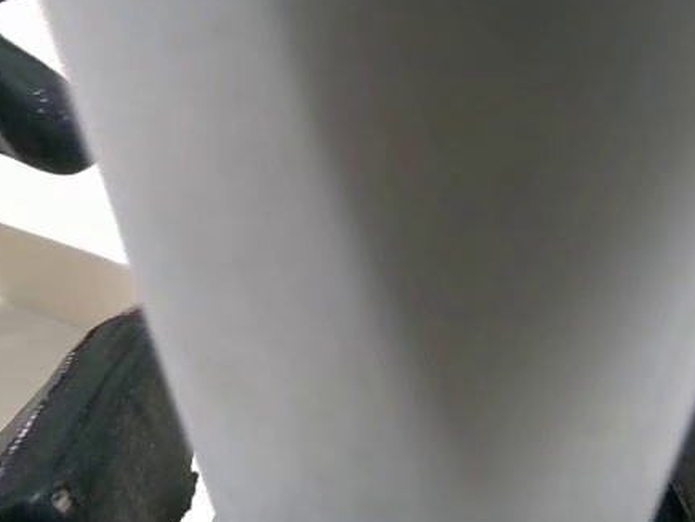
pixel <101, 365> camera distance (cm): 7
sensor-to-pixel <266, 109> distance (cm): 5
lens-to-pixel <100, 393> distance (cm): 6
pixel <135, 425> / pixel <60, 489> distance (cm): 1
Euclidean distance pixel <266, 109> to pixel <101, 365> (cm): 4
